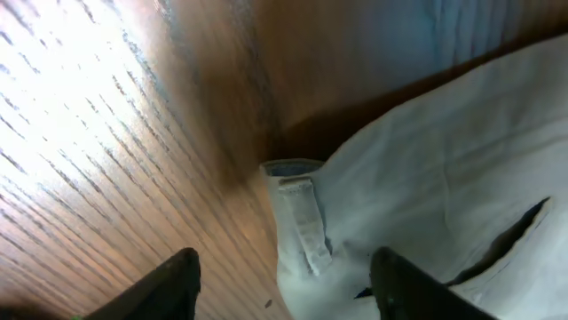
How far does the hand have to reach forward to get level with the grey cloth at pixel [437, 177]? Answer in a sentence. In the pointing direction, the distance still to close between the jaws and the grey cloth is 0.046 metres.
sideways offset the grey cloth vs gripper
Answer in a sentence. The lateral shift required before the jaws line up with the grey cloth is 0.071 metres right.
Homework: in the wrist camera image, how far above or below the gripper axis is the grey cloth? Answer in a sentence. For the arm to point straight at the grey cloth, its up/down shift in the gripper's own frame is 0.006 metres up.
